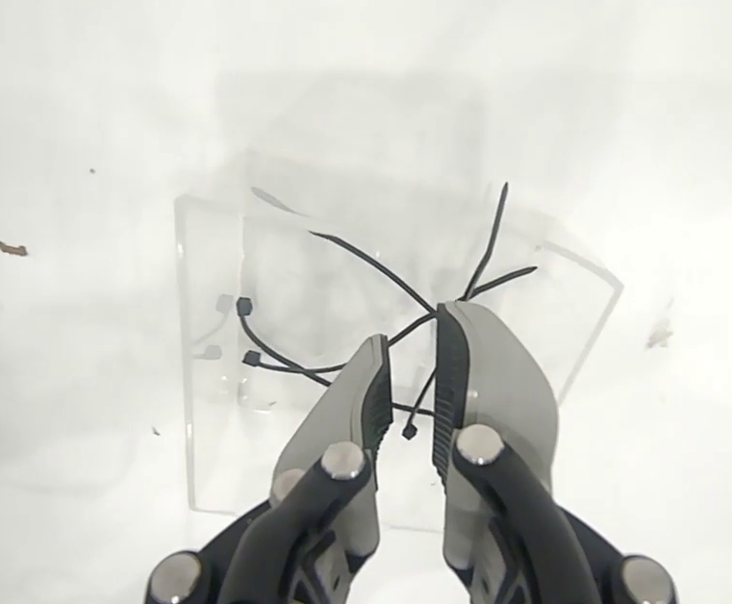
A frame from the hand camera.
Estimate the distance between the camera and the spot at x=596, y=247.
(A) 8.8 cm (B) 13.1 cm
(B) 13.1 cm
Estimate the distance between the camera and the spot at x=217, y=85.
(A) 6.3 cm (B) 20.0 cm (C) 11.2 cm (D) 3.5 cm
(C) 11.2 cm
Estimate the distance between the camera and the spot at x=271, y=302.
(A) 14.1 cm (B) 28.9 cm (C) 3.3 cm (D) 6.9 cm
(A) 14.1 cm
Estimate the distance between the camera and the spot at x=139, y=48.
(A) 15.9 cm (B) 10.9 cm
(B) 10.9 cm
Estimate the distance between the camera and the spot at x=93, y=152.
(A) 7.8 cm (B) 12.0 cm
(B) 12.0 cm
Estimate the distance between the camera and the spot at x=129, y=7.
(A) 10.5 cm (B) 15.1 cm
(A) 10.5 cm
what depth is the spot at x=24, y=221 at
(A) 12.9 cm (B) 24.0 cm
(A) 12.9 cm
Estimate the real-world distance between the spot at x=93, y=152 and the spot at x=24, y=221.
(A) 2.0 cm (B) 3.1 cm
(B) 3.1 cm
